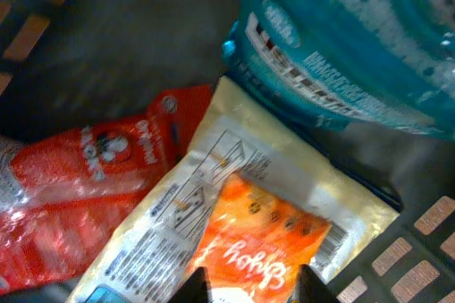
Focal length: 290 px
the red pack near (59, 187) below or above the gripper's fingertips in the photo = above
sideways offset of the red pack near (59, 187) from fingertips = 4in left
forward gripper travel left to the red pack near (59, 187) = 2in
